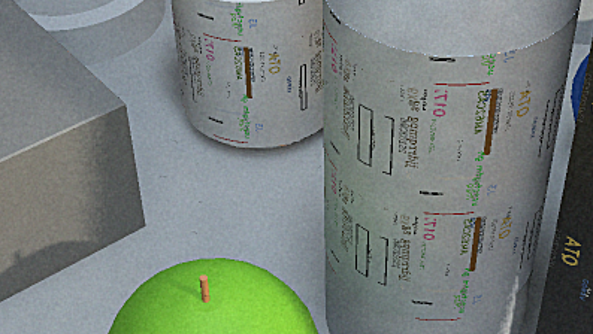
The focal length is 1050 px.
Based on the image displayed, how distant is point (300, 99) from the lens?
0.473m

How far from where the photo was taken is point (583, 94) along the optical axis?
11.94 inches

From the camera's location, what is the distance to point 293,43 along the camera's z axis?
45.1cm

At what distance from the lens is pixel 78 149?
40.7 centimetres

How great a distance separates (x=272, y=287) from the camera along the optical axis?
1.129 feet

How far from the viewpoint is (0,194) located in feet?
1.292

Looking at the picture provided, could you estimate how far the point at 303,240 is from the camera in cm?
44.7

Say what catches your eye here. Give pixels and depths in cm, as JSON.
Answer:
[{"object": "jar", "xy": [250, 11], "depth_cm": 43.5}]

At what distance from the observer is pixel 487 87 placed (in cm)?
29.7

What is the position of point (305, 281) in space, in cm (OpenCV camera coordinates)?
(0.3, 4.6, 43.0)
